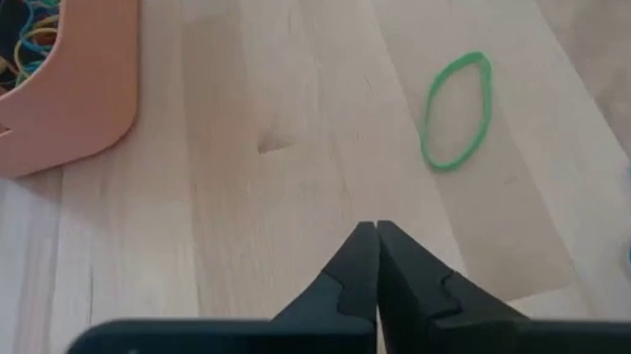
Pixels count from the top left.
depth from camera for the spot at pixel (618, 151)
Roughly 19.0 cm.
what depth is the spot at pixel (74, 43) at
I'd say 21.6 cm.
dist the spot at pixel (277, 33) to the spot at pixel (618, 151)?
Approximately 21.7 cm.
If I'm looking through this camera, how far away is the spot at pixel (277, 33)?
Estimated at 27.9 cm.
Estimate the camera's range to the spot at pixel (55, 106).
That's 22.0 cm.
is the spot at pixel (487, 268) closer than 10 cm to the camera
No
